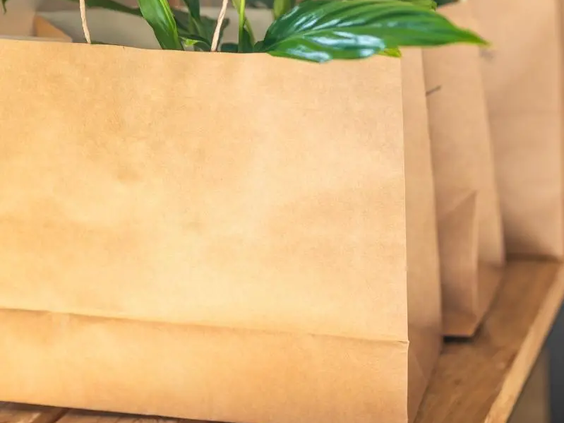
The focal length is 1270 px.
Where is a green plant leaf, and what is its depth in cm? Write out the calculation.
Pixel: (357, 29)
Edges: (258, 44), (474, 33)
Size in the image = sqrt((474 - 258)^2 + (44 - 33)^2) = 216 px
Physical size: about 14.2 cm
Depth = focal length * physical size / size in the image = 1270 * 14.2 / 216 = 83.5 cm
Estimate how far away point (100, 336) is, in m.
0.95
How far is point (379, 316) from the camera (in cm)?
89.5
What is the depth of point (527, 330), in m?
1.09
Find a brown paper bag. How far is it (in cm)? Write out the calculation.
Pixel: (463, 181)
Edges: (454, 3), (471, 334)
Size in the image = sqrt((471 - 454)^2 + (334 - 3)^2) = 331 px
Physical size: about 27.9 cm
Depth = focal length * physical size / size in the image = 1270 * 27.9 / 331 = 107.0 cm
